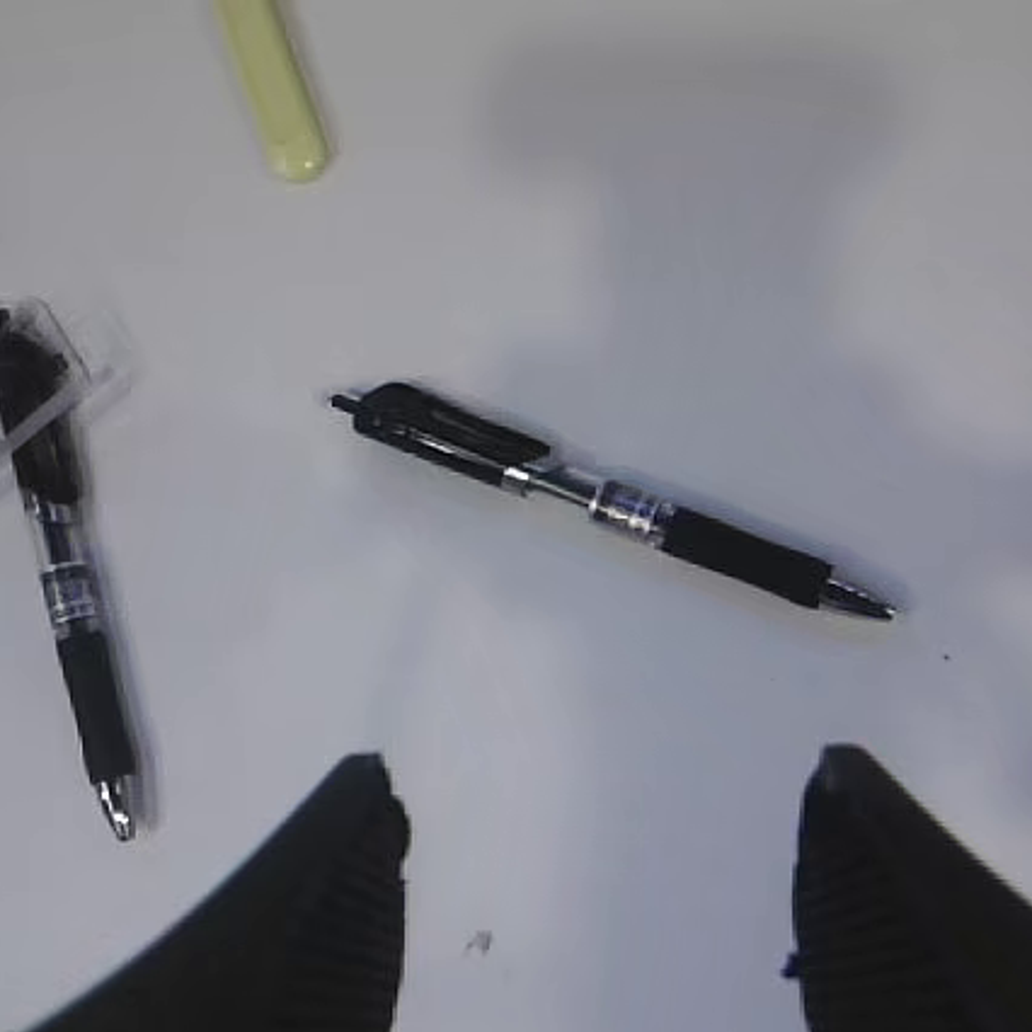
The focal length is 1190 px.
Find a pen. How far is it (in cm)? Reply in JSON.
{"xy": [405, 417], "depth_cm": 29.4}
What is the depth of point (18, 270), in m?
0.335
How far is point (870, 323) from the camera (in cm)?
27.6
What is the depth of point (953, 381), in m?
0.271
